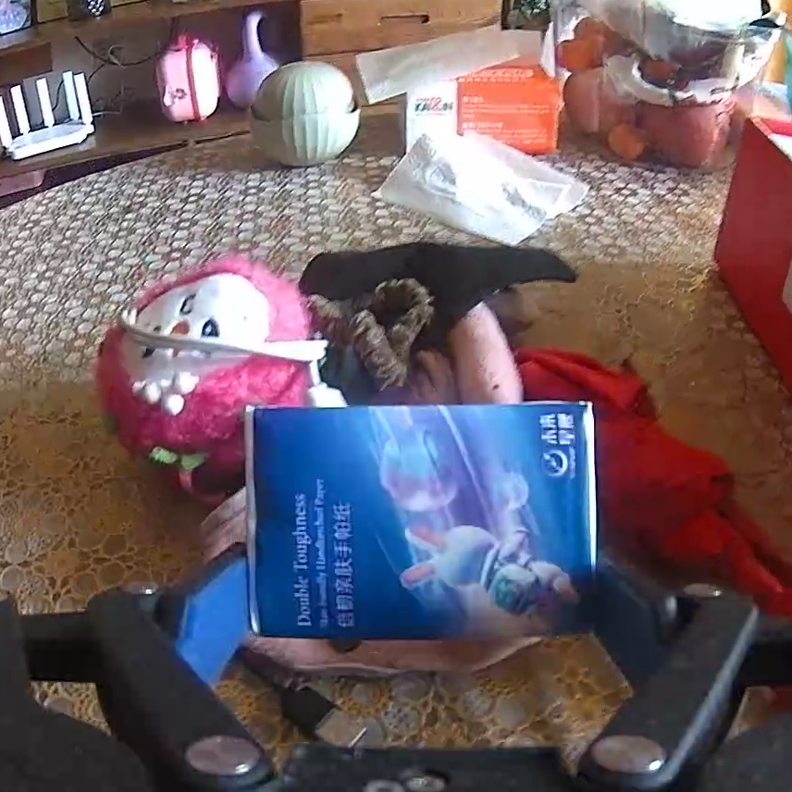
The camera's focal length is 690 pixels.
Planning a pinch grasp on the blue booklet at pixel <388, 523>: how wide is it? Roughly is fine. Reply in plain English.
The width of the blue booklet at pixel <388, 523> is 0.04 meters.

What's the distance to the pink plush toy at pixel <218, 339> from the camera position? Roughly is fine. Reply in plain English.
In this image, the depth of the pink plush toy at pixel <218, 339> is roughly 0.24 meters.

If I'm looking through this camera, how far away is the red cloth at pixel <665, 501>? Roughly is fine. Reply in plain English.
The camera depth at the red cloth at pixel <665, 501> is 0.23 meters.

how long is the blue booklet at pixel <388, 523>
Roughly is fine. Reply in plain English.
The object referred to as the blue booklet at pixel <388, 523> is roughly 0.07 meters long.

